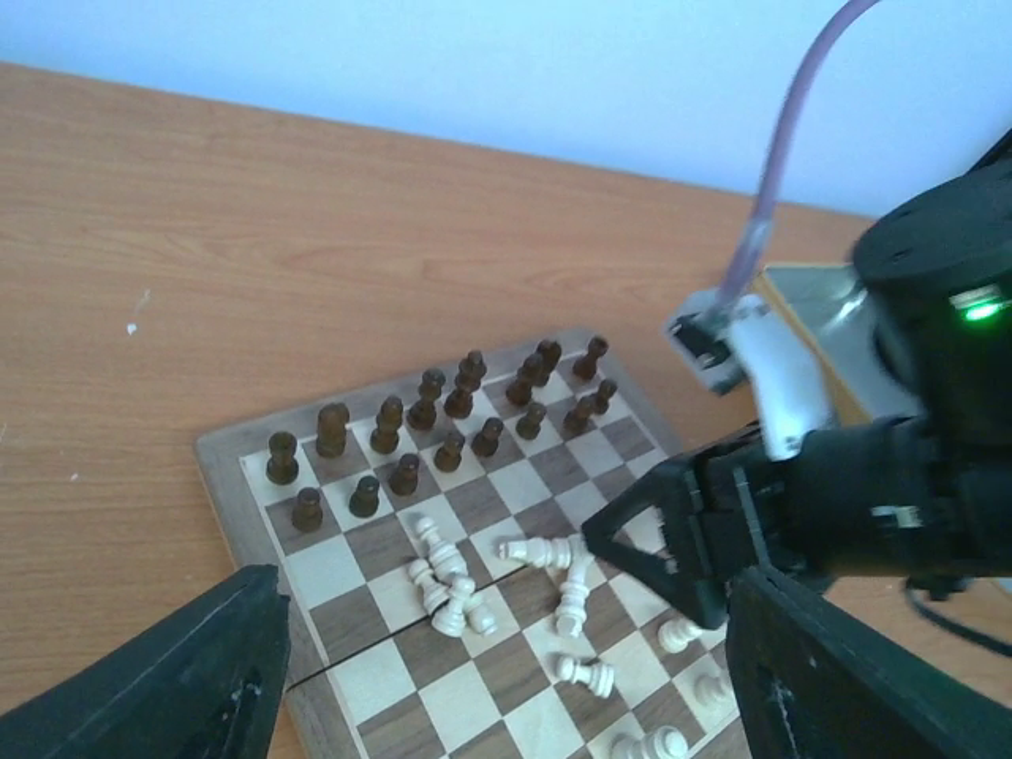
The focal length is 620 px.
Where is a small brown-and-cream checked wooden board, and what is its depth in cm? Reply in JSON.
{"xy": [381, 688], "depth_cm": 28.5}
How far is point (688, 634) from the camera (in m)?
0.323
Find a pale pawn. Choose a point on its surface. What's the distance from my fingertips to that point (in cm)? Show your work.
Where the fingertips would meet: at (509, 607), depth ≈ 9.5 cm
Pale pawn: at (595, 675), depth ≈ 30.5 cm
Ahead = object depth - fingertip depth = 30.5 - 9.5 = 21.0 cm
Right of the fingertips ≈ 4.5 cm
Down from the fingertips ≈ 11.1 cm
Total distance = √(ahead² + right² + down²) = √(21.0² + 4.5² + 11.1²) = 24.2 cm
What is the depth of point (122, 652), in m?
0.065
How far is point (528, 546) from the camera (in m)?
0.335
